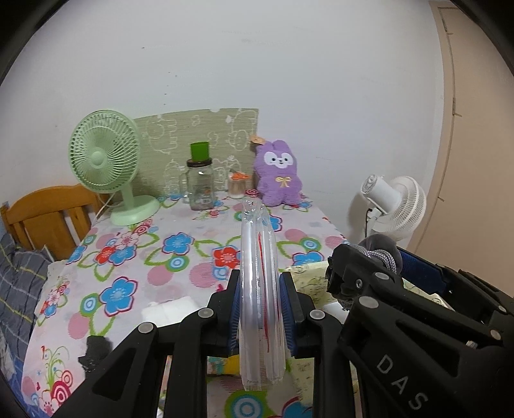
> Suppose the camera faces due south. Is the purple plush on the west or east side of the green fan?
west
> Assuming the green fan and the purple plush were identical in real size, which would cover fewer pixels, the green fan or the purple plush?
the purple plush
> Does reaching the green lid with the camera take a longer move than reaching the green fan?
yes
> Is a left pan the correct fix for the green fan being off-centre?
yes
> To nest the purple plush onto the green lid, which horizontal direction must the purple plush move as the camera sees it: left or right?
left
